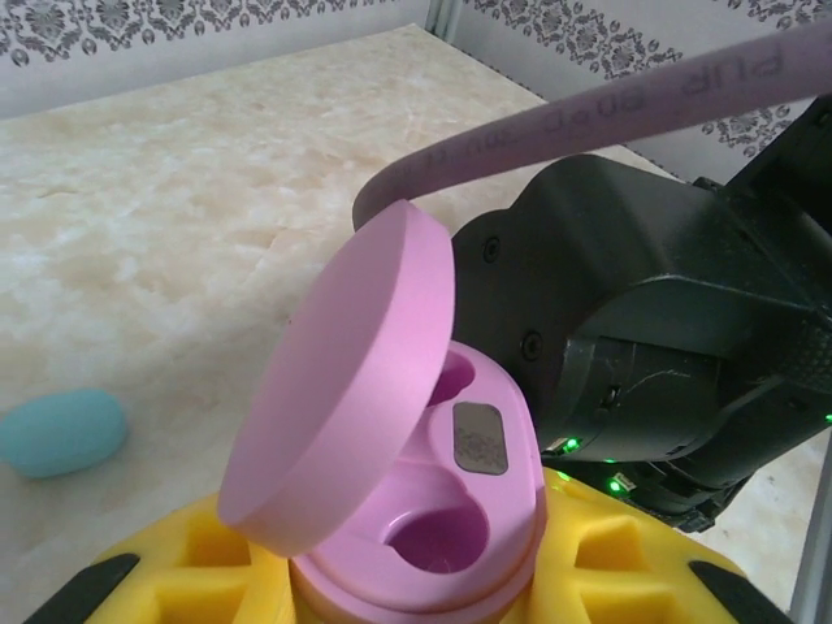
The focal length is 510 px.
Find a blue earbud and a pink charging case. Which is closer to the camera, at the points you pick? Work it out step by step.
Blue earbud: pixel (61, 432), depth: about 27.0 cm
Pink charging case: pixel (429, 520), depth: about 7.5 cm
Comparison: 7.5 < 27.0
Closer: pink charging case
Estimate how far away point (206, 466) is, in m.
0.299
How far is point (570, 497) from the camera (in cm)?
7.5
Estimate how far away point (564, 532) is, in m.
0.066
